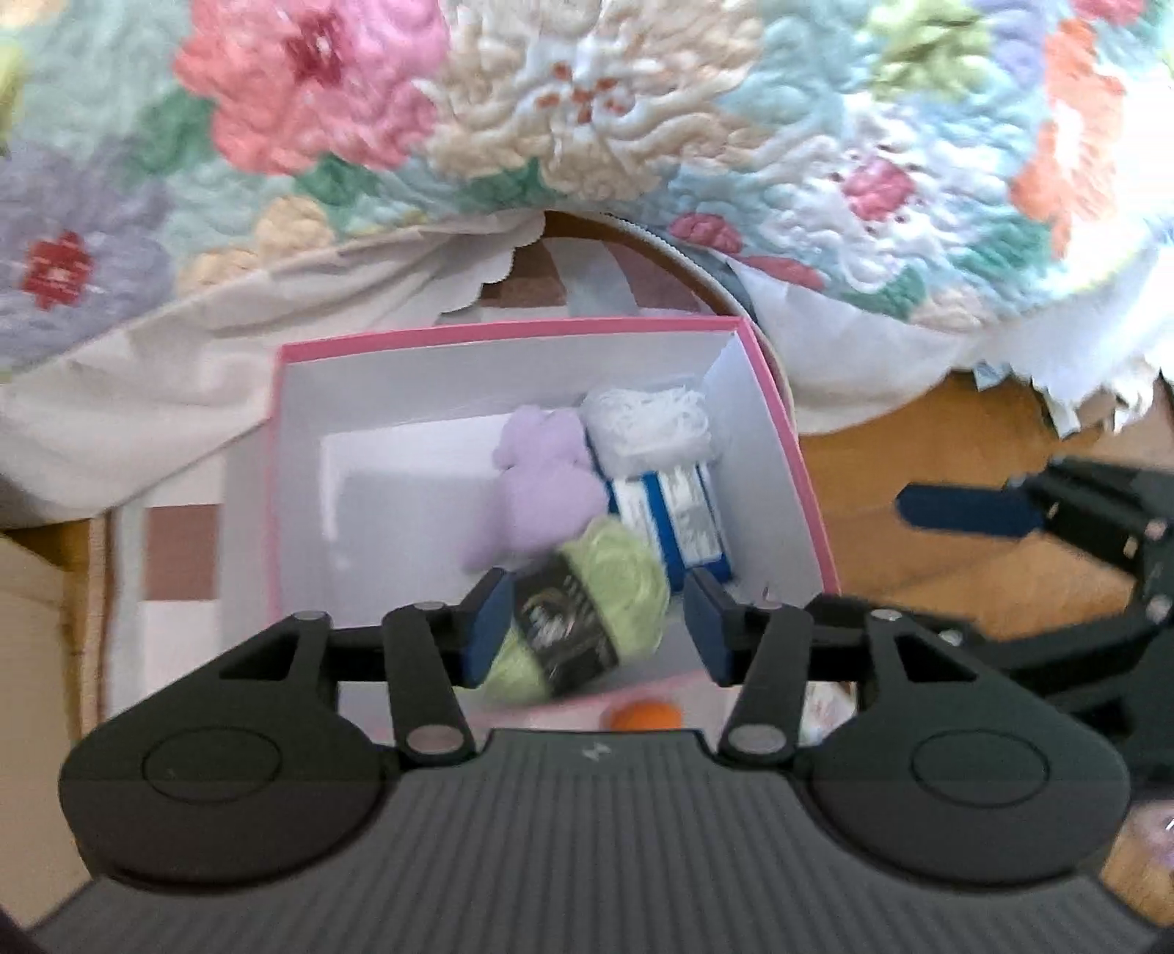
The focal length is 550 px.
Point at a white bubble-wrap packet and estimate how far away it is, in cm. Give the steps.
Position in the image: (646, 426)
Edge pixels: (589, 438), (709, 417)
Size in pixels = √((709 − 589)² + (438 − 417)²) = 122 px
Physical size ≈ 8.4 cm
Distance = focal length × physical size / size in pixels = 550 × 8.4 / 122 = 37.9 cm
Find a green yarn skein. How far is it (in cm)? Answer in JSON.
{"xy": [610, 588], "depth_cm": 27.7}
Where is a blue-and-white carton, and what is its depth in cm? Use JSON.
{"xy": [676, 514], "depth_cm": 36.5}
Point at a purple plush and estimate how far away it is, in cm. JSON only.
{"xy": [544, 485], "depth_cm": 33.3}
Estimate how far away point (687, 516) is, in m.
0.366
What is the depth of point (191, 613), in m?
0.276
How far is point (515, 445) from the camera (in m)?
0.348
